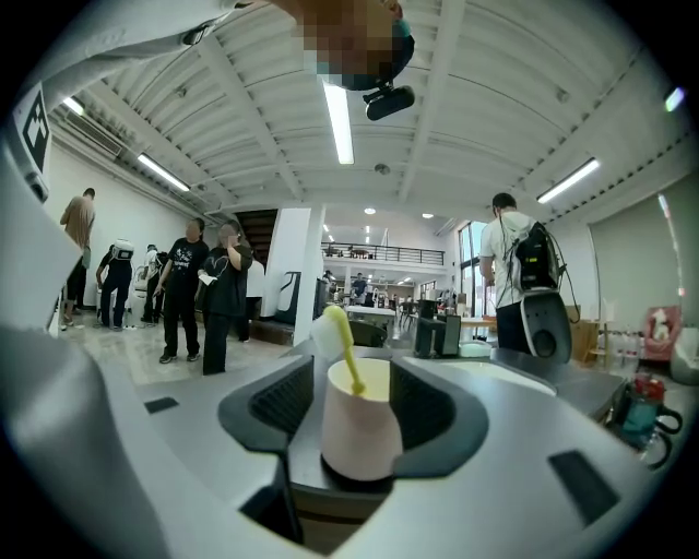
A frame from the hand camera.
Out of the spot at pixel (474, 367) and the spot at pixel (471, 349), the one further from the camera is the spot at pixel (471, 349).
The real-world distance between the spot at pixel (441, 335) and the spot at pixel (471, 349) is approximately 10.6 cm.
From where the picture was taken, the spot at pixel (441, 335) is about 48.0 cm away.
